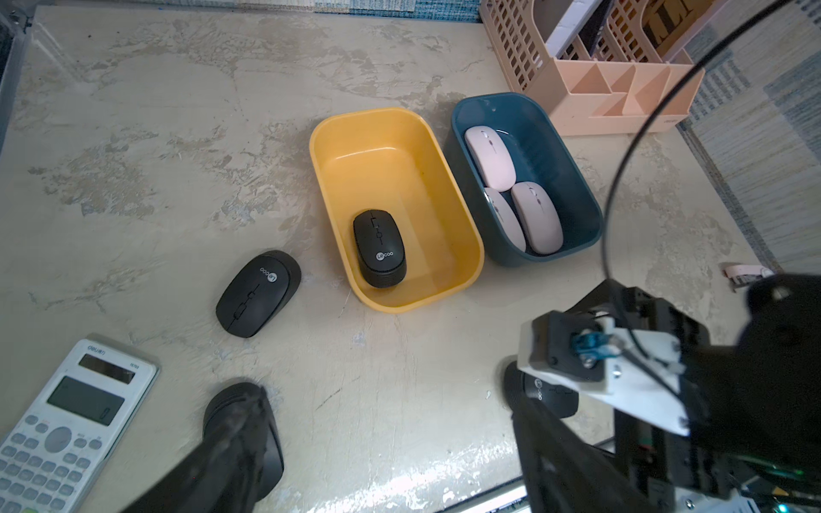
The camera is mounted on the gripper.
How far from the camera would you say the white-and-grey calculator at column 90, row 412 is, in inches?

Roughly 10.1 inches.

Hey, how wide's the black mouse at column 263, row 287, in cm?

Roughly 5.8 centimeters.

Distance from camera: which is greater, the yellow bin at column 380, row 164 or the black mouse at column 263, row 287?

The yellow bin.

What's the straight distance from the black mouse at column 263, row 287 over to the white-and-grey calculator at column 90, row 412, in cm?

Roughly 17.3 centimeters.

